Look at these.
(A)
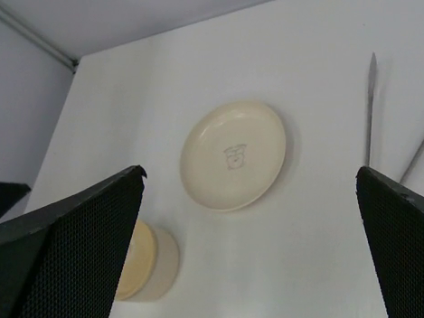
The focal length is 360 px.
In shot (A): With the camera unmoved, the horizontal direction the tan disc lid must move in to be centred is right.
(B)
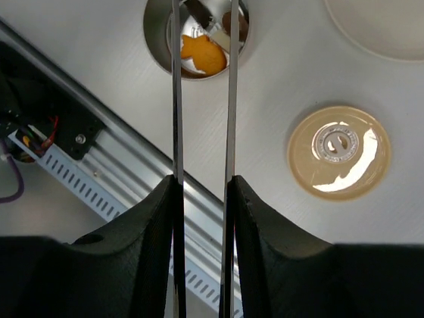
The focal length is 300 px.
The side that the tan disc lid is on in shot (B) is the right.
